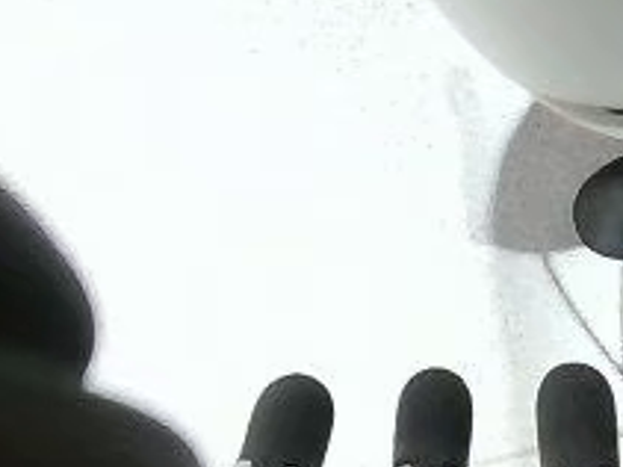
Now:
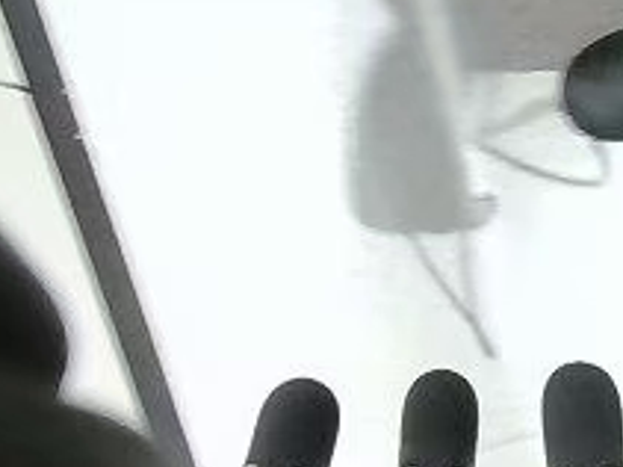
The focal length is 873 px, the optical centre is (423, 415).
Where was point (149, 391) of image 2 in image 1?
out of view
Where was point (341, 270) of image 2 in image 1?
[137, 345]
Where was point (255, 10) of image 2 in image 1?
[59, 109]
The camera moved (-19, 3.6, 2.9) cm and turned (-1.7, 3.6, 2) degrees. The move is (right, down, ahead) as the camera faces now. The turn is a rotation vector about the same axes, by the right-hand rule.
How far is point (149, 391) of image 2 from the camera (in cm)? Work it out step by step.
In image 1: out of view, so can't triangulate
Estimated depth ≈ 58.3 cm
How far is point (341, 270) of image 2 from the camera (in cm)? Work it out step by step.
In image 1: (137, 345)
Lens distortion: small
Without the rotation = (137, 345) rotated by (1.7, -3.6, -2) degrees = (71, 328)
Shift in x = 71 − 341 = -270 px
Pixels from centre = 71 − 423 = -352 px
Depth = (focal length × move right − pixels from centre × move ahead) / shift = (873 × (-19) − (-352) × 2.9) / (-270) = (-16587 − (-1020.8)) / (-270) = -15566.2 / (-270) = 57.7 cm
